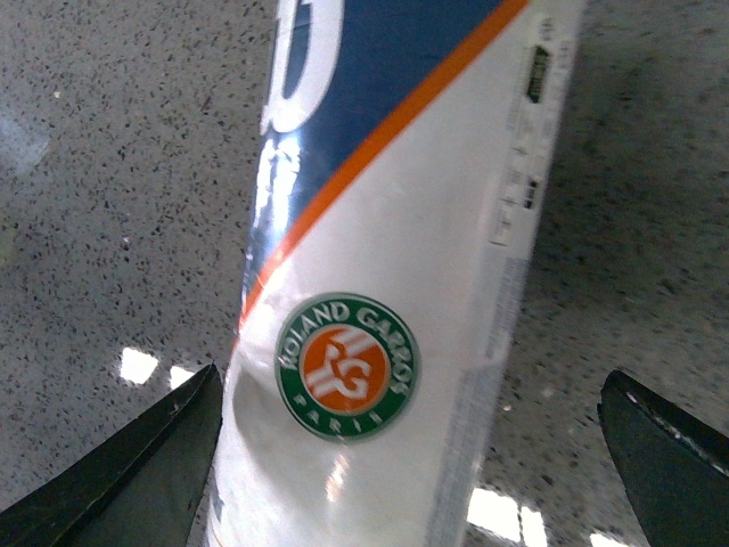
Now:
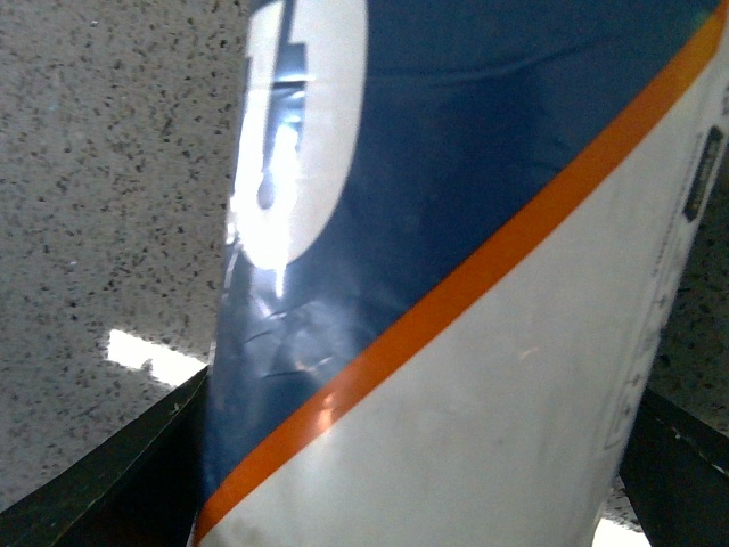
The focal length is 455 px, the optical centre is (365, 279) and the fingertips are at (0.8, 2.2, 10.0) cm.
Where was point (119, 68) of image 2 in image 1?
[170, 61]
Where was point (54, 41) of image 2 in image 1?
[121, 42]
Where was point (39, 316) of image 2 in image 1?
[97, 261]
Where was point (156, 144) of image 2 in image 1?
[198, 116]
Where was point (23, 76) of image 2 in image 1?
[95, 70]
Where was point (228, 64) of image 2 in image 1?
[255, 54]
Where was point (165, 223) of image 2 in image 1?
[203, 178]
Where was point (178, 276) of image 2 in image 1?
[211, 219]
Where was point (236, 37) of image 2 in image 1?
[261, 33]
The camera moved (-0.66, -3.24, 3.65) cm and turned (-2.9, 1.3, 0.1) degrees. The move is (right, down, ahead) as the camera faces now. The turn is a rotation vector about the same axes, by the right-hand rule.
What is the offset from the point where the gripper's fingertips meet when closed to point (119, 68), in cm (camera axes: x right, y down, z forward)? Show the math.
In image 1: (170, 61)
Lens distortion: small
With the camera's turn undone = (170, 61) rotated by (2.9, -1.3, -0.1) degrees = (152, 30)
Parallax in y = 30 − 68 = -38 px
Pixels from centre = 30 − 279 = -249 px
Depth = (focal length × move down − pixels from centre × move ahead) / parallax = (455 × (-3.24) − (-249) × 3.65) / (-38) = (-1474.2 − (-908.85)) / (-38) = -565.35 / (-38) = 14.9 cm
Right of the camera = (x − centre x) × depth / focal length = (119 − 365) × 14.9 / 455 = -8.1 cm
Down from the camera = (y − centre y) × depth / focal length = (68 − 279) × 14.9 / 455 = -6.9 cm
From the fingertips = (right, down, depth) − fingertips = (-8.1, -6.9, 14.9) − (0.8, 2.2, 10.0) = (-8.9, -9.1, 4.9) cm
Between the fingers? no
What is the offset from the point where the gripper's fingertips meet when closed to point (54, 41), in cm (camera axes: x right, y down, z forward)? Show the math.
In image 1: (121, 42)
Lens distortion: small
With the camera's turn undone = (121, 42) rotated by (2.9, -1.3, -0.1) degrees = (100, 9)
Parallax in x = 100 − 54 = 46 px
Pixels from centre = 100 − 365 = -265 px
Depth = (focal length × move right − pixels from centre × move ahead) / parallax = (455 × (-0.66) − (-265) × 3.65) / 46 = (-300.3 − (-967.25)) / 46 = 666.95 / 46 = 14.5 cm
Right of the camera = (x − centre x) × depth / focal length = (54 − 365) × 14.5 / 455 = -9.9 cm
Down from the camera = (y − centre y) × depth / focal length = (41 − 279) × 14.5 / 455 = -7.6 cm
From the fingertips = (right, down, depth) − fingertips = (-9.9, -7.6, 14.5) − (0.8, 2.2, 10.0) = (-10.7, -9.8, 4.5) cm
Between the fingers? no
